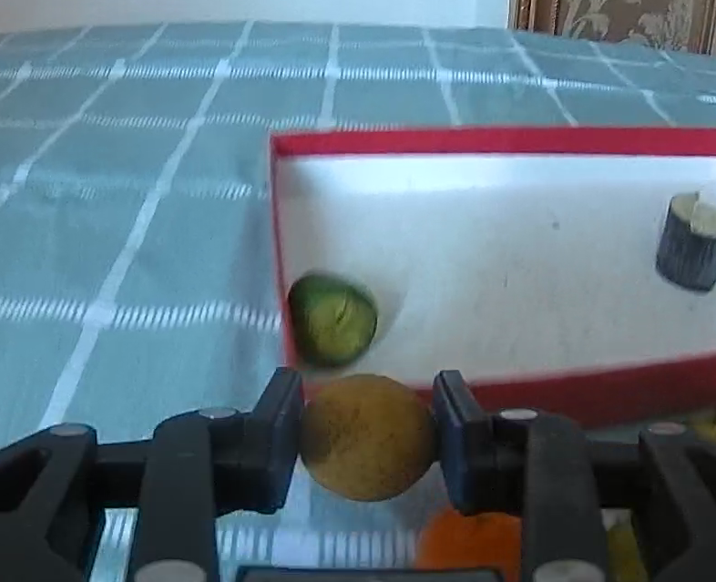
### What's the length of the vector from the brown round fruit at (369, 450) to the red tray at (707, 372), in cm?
13.9cm.

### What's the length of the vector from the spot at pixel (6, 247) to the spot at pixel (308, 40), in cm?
39.3cm.

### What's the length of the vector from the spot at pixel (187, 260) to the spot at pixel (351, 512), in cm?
15.3cm.

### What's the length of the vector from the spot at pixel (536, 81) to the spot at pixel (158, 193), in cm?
33.5cm.

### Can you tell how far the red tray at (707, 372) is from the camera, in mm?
210mm.

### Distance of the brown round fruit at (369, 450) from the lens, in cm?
13.5cm.

